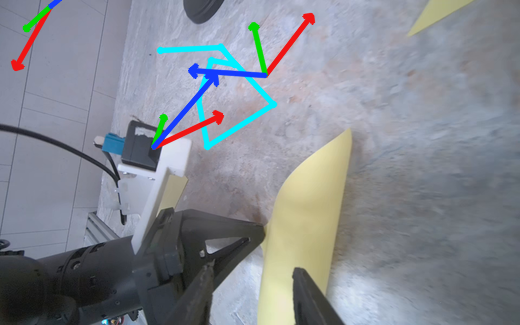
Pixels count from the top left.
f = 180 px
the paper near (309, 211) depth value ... 0.16 meters
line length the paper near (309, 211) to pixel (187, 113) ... 0.25 meters
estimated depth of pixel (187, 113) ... 0.31 meters
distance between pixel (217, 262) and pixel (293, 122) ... 0.15 meters
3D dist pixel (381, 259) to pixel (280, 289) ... 0.09 meters
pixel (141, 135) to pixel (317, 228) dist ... 0.16 meters
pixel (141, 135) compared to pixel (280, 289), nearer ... Pixel (141, 135)
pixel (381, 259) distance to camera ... 0.13 meters
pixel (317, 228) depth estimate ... 0.16 meters
